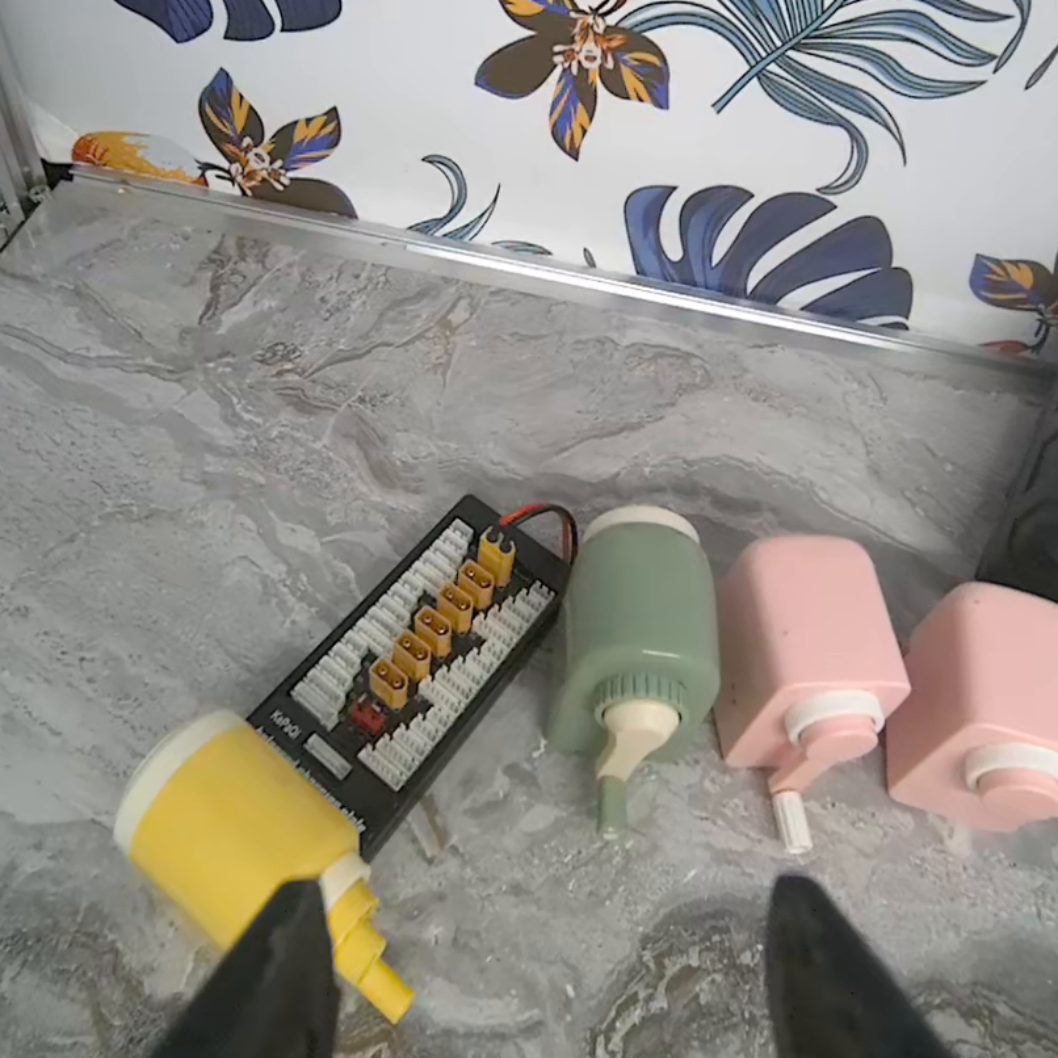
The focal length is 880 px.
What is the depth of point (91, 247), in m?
0.51
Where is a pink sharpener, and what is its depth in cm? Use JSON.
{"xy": [810, 656], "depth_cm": 32.2}
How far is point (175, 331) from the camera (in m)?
0.48
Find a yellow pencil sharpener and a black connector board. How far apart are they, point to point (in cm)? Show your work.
Yellow pencil sharpener: at (223, 821), depth: about 25.3 cm
Black connector board: at (364, 744), depth: about 34.0 cm
Difference across the image: about 2.3 cm
Depth difference = 34.0 - 25.3 = 8.7 cm
Total distance = sqrt(difference across the image^2 + depth difference^2) = sqrt(2.3^2 + 8.7^2) = 9.0 cm
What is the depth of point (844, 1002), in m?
0.07
